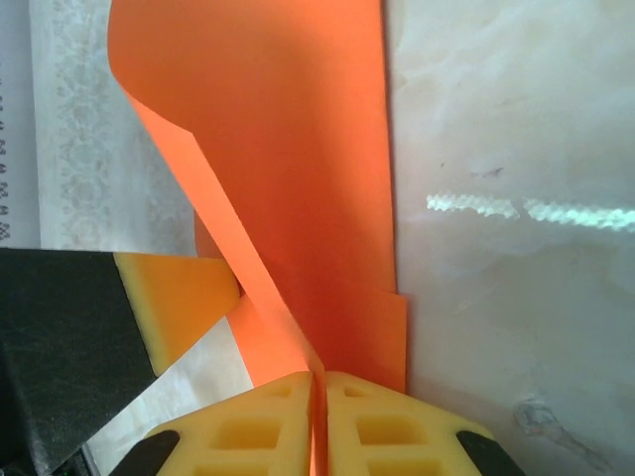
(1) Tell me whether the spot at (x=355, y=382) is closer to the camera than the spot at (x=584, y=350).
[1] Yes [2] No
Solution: [2]
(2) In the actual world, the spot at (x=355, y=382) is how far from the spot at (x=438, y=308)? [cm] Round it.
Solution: 2 cm.
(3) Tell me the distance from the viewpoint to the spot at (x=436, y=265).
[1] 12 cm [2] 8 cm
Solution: [2]
